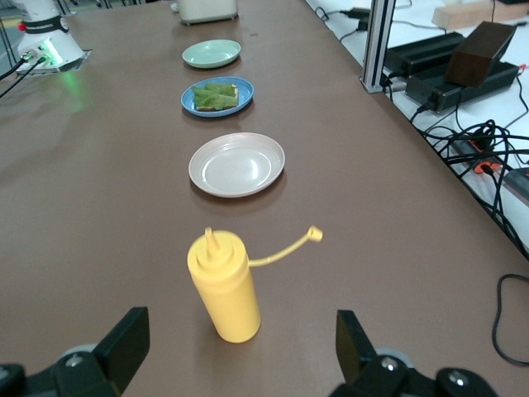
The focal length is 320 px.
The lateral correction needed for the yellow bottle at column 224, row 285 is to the left.
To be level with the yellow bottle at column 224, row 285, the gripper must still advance 14.3 centimetres.
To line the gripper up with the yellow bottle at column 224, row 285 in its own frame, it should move 2.9 centimetres to the left and 4.0 centimetres down.
